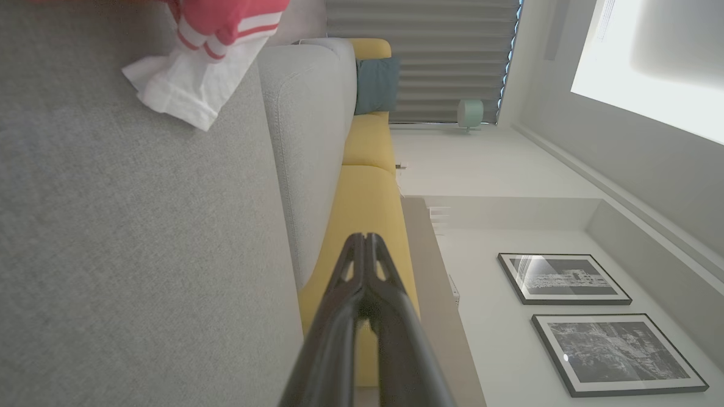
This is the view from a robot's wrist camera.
how about pixel column 545, row 137, is it farther than 1 m from the camera
Yep

how about pixel column 473, row 134, is it farther than 4.9 m from the camera
Nope

how about pixel column 200, row 11, is it farther than 0.05 m from the camera
Yep

how about pixel column 80, row 381, is it farther than 0.22 m from the camera
Nope

